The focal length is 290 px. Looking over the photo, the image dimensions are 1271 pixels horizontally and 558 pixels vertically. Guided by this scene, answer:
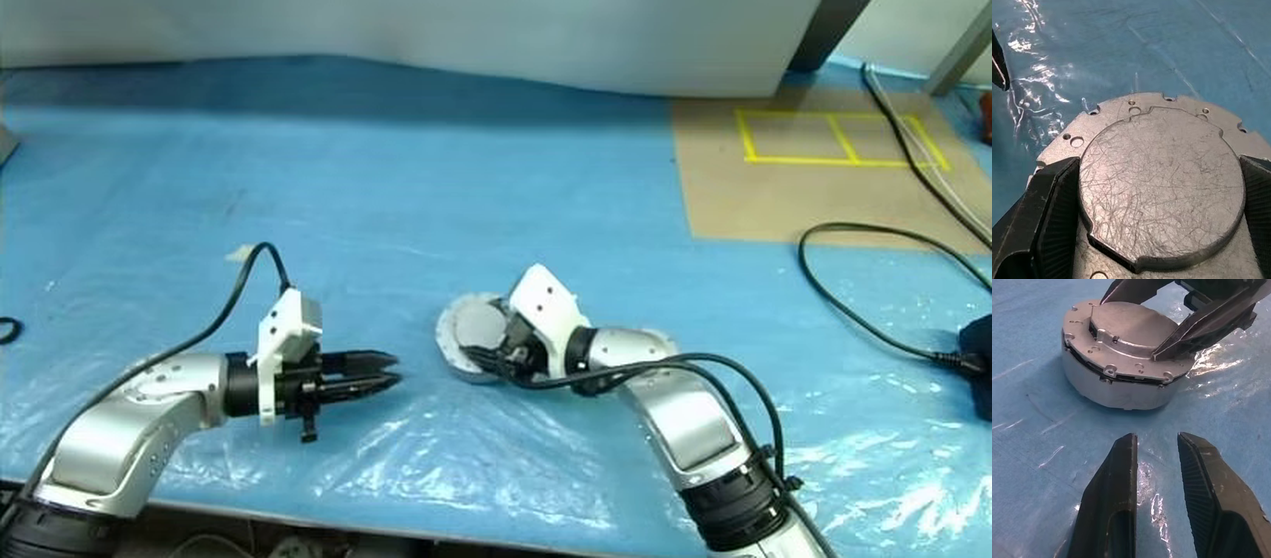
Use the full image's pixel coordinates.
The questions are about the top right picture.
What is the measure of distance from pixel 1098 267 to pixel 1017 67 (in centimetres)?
18.3

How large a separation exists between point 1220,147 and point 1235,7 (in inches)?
8.53

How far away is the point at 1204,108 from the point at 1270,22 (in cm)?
17.9

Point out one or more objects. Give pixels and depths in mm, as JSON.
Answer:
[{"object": "lid", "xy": [1158, 183], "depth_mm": 92}]

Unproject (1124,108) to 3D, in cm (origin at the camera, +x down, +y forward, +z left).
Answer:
(-1.2, 11.8, 0.3)

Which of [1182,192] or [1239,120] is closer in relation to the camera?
[1182,192]

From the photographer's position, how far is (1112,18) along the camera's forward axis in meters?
0.262

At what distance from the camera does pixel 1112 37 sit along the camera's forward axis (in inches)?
9.54

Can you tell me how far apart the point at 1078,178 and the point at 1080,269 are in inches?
1.06

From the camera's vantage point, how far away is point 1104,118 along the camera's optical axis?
115mm

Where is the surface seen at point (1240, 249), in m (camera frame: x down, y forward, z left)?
(0.031, 0.084, -0.031)

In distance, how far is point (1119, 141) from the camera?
0.102 m

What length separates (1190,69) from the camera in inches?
8.38

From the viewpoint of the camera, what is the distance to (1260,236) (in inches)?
3.25

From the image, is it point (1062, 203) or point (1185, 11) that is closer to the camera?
point (1062, 203)

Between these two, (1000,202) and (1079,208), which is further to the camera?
(1000,202)

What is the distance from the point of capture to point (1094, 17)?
264mm

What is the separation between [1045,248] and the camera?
0.064 m
